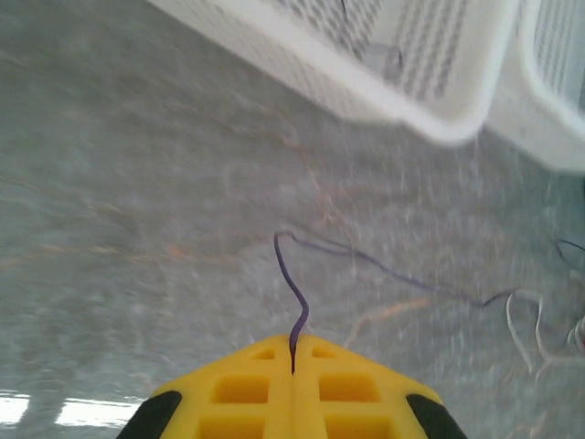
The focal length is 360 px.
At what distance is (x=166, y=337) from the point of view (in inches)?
9.47

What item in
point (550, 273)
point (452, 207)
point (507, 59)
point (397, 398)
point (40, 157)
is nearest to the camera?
point (397, 398)

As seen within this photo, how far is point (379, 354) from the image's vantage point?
31.6cm

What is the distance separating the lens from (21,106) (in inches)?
8.24

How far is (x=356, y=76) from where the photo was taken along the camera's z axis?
183 mm

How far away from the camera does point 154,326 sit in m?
0.24

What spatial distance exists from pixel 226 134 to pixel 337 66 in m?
0.11

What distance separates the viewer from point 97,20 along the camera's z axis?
0.746 feet

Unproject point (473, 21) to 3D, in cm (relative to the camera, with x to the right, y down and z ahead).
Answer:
(12.9, -13.8, 24.8)

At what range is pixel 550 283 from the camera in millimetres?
428

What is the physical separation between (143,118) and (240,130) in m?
0.07

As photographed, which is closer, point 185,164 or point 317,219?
point 185,164

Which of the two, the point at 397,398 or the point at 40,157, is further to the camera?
the point at 40,157

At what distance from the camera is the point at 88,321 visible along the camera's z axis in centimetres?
22.1

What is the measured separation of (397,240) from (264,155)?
14.6 cm

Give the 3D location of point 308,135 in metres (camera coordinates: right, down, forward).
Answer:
(0.017, -0.068, 0.291)

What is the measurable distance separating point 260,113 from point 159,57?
0.261ft

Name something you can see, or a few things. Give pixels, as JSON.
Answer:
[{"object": "dark purple wire", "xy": [303, 308]}]
